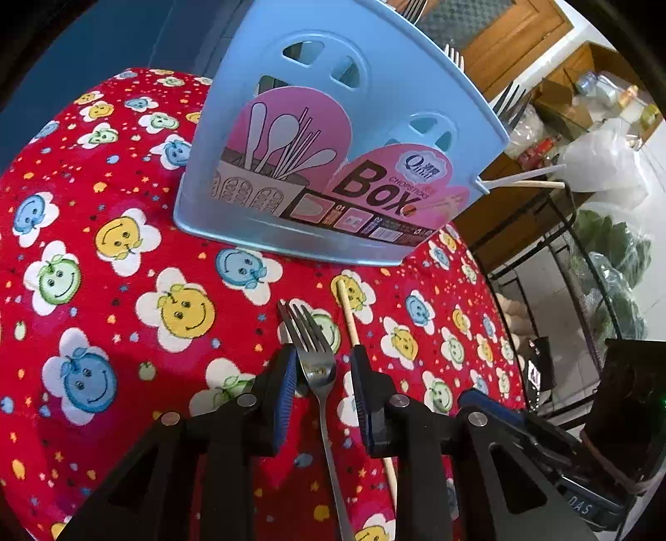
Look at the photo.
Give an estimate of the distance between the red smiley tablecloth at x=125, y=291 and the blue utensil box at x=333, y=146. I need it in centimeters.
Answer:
11.6 cm
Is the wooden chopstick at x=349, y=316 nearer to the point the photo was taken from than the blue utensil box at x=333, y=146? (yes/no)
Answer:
No
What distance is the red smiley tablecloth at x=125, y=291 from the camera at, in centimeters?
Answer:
9.4 cm
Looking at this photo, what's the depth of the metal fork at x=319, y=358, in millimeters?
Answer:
131 mm
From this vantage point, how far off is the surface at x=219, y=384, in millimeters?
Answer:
101 mm
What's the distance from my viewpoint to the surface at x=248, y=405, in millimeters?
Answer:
76 mm
